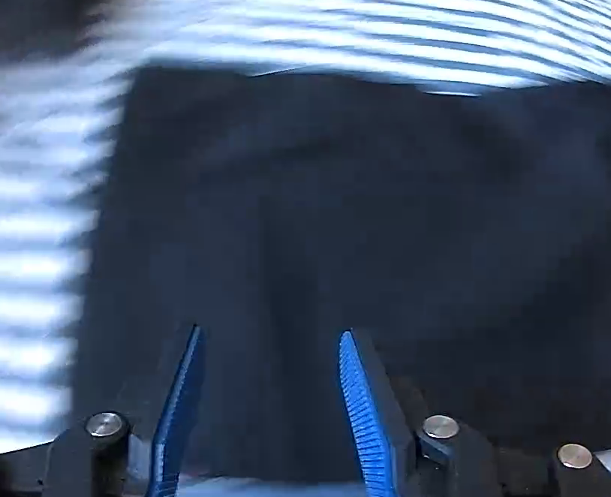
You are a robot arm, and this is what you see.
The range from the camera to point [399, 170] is 8.7 in.
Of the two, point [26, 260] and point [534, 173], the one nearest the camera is point [26, 260].
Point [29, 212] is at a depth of 7.1 in.
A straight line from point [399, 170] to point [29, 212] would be 6.9 in long.
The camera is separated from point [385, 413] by 3.3 in.
